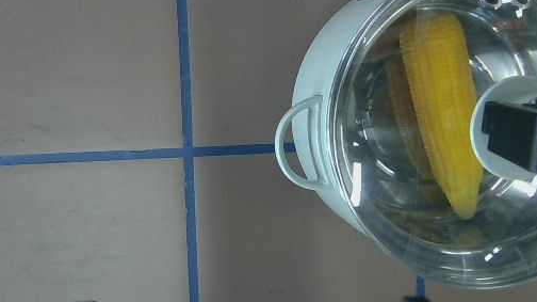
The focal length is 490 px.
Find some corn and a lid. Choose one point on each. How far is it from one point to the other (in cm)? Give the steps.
Corn: at (432, 40), depth ≈ 39.9 cm
Lid: at (457, 29), depth ≈ 40.0 cm
Offset in the image plane ≈ 2.3 cm
Depth offset = 40.0 − 39.9 = 0.1 cm
Distance = √(offset in the image plane² + depth offset²) = √(2.3² + 0.1²) = 2.3 cm
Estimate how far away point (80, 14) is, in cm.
47.9
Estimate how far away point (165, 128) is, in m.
0.49
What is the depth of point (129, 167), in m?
0.50
